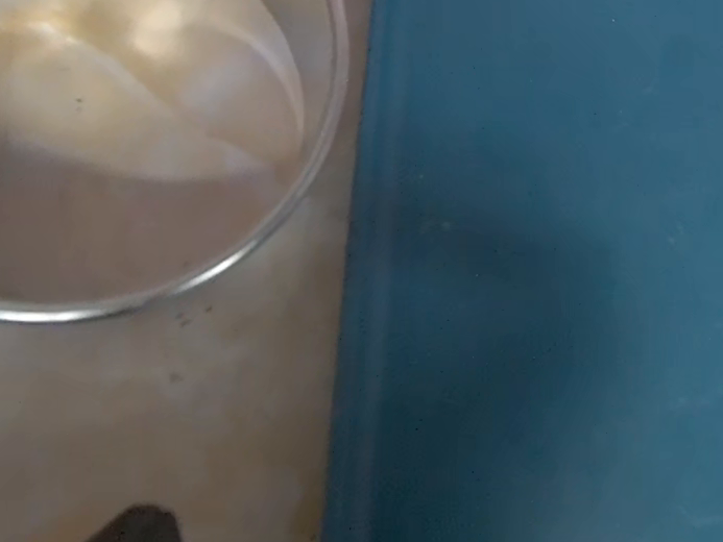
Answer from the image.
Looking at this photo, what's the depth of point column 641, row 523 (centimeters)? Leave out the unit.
13.6

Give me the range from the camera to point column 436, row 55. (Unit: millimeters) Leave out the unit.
137

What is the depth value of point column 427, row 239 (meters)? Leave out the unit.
0.133

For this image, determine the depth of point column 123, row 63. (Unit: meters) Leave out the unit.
0.129

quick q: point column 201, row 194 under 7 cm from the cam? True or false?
false

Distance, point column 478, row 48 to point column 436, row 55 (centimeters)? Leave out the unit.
0.9

